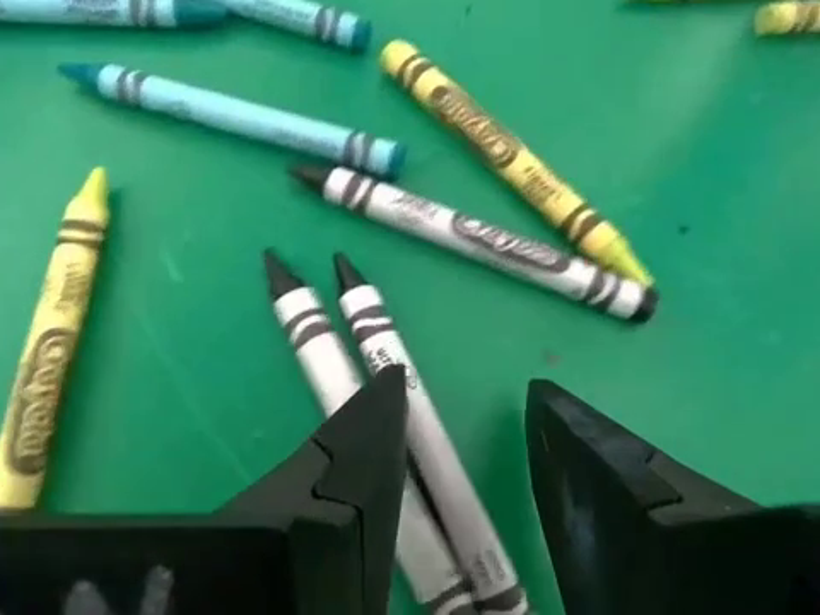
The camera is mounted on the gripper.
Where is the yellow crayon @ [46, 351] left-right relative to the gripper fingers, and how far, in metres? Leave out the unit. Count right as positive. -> -0.084
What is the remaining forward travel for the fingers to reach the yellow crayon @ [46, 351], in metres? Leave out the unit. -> 0.006
